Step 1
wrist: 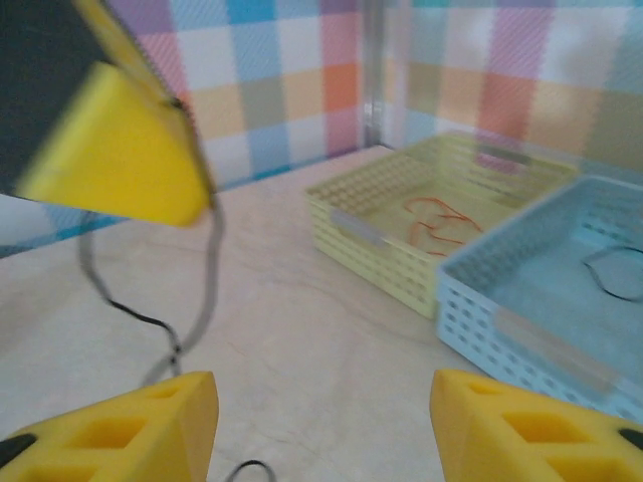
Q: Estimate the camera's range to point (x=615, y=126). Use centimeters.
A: 48.5
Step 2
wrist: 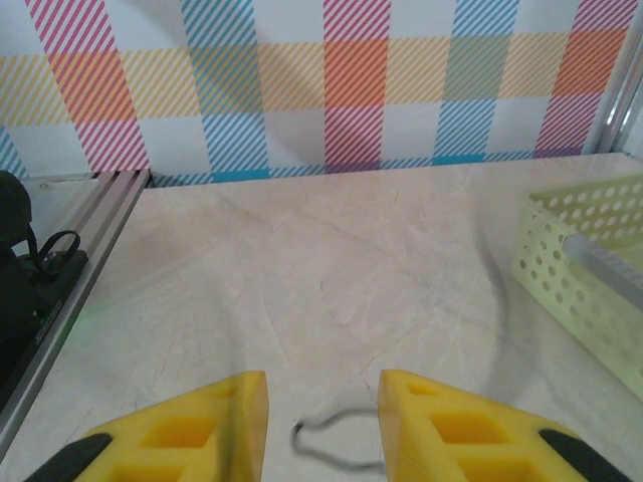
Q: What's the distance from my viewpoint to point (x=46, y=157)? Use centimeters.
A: 55.5
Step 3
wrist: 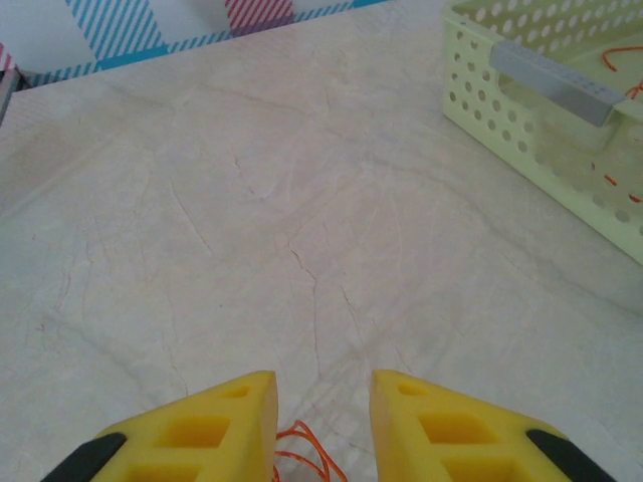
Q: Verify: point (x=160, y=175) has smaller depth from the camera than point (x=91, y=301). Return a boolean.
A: false
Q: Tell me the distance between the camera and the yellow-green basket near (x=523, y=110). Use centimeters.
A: 24.5
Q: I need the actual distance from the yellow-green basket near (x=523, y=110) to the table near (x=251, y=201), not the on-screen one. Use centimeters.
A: 18.8
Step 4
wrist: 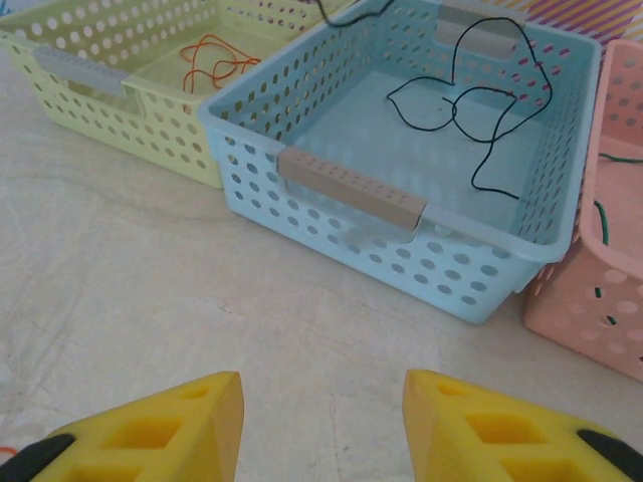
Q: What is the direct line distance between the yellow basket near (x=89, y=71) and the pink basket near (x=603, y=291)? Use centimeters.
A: 32.3
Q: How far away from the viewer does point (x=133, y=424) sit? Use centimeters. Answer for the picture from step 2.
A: 6.6
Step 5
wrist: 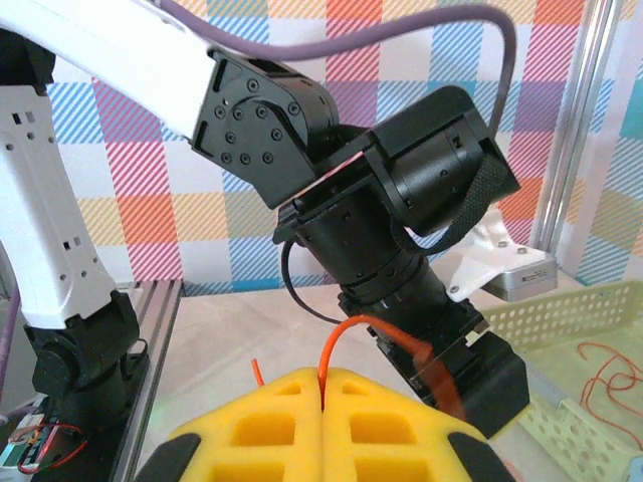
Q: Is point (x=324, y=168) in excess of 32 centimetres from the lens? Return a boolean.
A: false
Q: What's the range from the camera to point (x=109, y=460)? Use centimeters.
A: 37.3
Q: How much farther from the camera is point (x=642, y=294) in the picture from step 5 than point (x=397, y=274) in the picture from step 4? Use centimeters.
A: 29.8
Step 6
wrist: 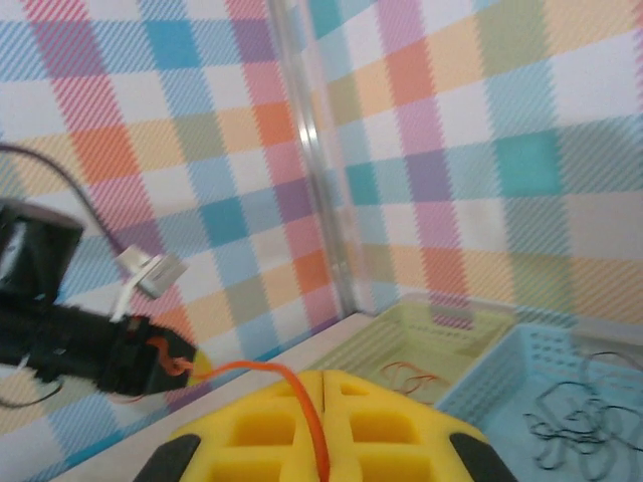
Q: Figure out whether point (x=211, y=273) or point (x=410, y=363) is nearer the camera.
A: point (x=410, y=363)
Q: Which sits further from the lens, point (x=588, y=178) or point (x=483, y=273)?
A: point (x=483, y=273)
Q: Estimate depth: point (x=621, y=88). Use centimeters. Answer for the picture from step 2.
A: 59.3
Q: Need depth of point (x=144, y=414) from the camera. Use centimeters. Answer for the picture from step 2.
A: 7.0
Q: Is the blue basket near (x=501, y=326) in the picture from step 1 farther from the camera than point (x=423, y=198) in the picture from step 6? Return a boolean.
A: false
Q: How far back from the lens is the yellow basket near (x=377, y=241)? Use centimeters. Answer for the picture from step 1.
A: 38.8
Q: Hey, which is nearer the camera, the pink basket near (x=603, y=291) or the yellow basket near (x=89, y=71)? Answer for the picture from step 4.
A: pink basket
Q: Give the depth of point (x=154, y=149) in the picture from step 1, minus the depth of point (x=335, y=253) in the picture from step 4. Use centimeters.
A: -16.7
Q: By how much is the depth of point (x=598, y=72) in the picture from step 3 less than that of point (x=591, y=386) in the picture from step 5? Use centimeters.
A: 12.7
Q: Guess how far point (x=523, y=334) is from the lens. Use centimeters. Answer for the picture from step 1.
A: 27.2
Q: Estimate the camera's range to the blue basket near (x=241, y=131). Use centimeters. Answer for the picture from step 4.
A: 21.6
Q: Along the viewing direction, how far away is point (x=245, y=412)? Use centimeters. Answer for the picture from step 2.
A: 7.1
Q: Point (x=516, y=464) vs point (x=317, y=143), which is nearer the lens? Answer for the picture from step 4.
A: point (x=516, y=464)
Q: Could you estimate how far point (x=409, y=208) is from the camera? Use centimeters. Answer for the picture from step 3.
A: 26.5
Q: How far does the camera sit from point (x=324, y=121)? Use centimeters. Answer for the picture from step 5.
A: 22.6
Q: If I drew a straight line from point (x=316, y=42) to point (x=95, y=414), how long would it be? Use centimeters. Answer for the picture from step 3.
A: 40.9
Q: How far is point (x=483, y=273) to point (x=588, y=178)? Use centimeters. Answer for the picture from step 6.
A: 22.2
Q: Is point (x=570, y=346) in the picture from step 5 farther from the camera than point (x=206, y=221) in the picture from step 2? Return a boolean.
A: true
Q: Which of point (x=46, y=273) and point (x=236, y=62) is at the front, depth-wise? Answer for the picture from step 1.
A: point (x=46, y=273)
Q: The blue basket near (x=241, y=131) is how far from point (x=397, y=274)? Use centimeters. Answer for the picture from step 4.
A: 12.4
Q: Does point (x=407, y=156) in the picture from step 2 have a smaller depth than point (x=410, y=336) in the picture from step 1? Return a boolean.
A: false
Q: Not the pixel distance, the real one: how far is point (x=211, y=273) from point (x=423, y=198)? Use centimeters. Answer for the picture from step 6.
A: 43.8
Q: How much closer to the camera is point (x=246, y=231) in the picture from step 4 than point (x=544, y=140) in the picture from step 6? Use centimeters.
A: 23.9
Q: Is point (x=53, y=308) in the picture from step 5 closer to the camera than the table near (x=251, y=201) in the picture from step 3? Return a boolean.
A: false
